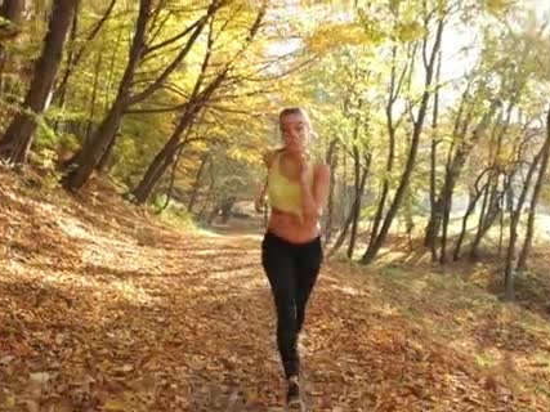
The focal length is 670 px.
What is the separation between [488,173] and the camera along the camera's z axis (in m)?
24.3

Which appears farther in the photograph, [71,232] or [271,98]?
[271,98]

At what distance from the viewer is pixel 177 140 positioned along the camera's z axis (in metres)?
18.8

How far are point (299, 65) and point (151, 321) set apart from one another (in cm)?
985

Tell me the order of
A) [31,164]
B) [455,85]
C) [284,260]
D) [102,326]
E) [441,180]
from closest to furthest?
[284,260]
[102,326]
[31,164]
[455,85]
[441,180]

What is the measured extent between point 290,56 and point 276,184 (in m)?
10.9

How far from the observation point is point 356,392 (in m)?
5.38

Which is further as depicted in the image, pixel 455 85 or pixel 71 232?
pixel 455 85

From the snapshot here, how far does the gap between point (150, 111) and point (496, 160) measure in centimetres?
1252

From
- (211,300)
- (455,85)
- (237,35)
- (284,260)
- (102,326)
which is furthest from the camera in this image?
(455,85)

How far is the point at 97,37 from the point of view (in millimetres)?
12970

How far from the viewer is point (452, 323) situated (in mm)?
11013

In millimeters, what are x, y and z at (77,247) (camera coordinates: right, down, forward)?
(-2570, 546, 8819)

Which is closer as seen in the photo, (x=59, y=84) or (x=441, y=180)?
(x=59, y=84)

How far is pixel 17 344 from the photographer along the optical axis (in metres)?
4.79

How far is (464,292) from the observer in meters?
15.4

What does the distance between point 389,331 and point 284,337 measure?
3.49 m

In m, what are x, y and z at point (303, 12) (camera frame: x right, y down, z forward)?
(0.58, -3.99, 13.81)

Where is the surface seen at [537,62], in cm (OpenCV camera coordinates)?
(721, -394, 1830)

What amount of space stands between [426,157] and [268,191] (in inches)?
939

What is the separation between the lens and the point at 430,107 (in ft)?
72.4

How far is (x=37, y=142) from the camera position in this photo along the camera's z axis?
1308 centimetres

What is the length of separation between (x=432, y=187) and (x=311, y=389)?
18606 mm
